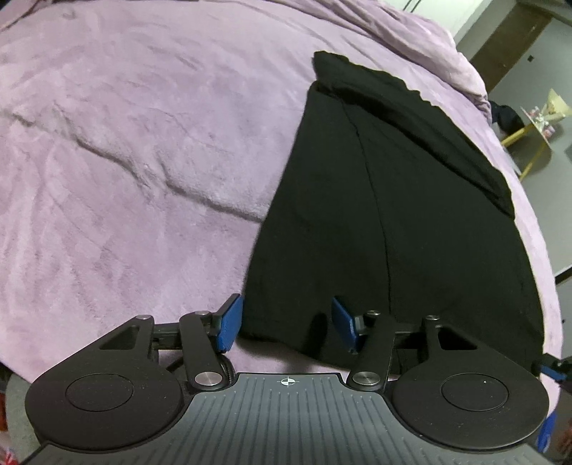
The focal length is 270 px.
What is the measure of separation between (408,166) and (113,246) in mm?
313

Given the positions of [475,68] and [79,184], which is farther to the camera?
[475,68]

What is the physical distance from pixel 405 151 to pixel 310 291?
0.806 feet

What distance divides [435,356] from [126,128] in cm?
25.0

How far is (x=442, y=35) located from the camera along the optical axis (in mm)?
725

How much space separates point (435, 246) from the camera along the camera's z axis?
0.243 meters

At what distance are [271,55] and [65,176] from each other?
1.109 feet

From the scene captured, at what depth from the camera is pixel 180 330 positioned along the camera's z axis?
0.280 ft

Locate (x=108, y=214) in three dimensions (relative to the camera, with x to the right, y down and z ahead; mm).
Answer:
(-122, -16, 155)

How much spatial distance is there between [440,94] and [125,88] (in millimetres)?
805

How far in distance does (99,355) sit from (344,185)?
21.7cm

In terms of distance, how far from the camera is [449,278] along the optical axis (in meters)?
0.231

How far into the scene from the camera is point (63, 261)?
0.409ft

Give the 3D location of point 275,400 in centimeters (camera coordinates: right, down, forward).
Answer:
(-0.2, 3.8, 5.4)

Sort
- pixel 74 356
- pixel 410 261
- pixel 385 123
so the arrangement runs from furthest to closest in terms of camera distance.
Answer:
pixel 385 123 → pixel 410 261 → pixel 74 356

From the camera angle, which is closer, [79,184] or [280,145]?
[79,184]

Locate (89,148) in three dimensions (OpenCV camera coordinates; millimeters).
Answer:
(-157, -71, 164)

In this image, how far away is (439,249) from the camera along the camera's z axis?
9.59 inches

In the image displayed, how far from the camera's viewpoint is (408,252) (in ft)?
0.734

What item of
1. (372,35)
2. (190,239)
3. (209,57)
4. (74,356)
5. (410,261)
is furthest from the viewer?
(372,35)

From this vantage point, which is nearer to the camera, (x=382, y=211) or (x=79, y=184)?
(x=79, y=184)

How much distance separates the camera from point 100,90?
0.193 meters

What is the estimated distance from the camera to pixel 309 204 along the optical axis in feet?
0.668
